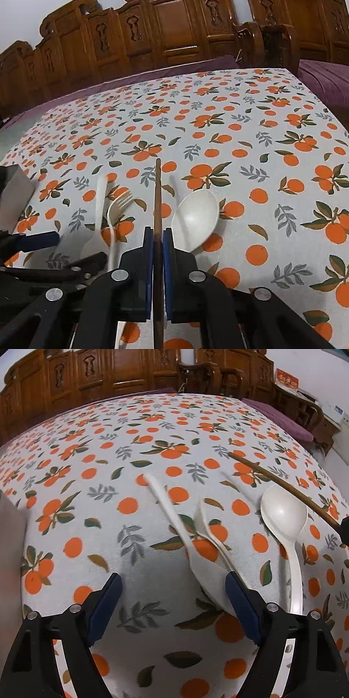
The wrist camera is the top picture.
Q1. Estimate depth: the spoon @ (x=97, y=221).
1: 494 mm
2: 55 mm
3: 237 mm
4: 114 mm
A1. 3

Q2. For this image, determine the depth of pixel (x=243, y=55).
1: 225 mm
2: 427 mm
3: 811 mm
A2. 3

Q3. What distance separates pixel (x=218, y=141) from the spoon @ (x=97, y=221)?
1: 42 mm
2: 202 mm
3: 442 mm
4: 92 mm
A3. 2

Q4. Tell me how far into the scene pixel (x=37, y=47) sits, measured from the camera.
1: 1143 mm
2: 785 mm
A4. 1

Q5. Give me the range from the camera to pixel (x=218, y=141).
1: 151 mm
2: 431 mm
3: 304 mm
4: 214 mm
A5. 3

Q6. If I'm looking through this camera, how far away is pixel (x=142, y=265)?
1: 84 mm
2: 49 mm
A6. 1

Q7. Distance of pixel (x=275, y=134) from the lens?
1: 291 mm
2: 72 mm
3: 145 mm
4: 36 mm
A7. 1

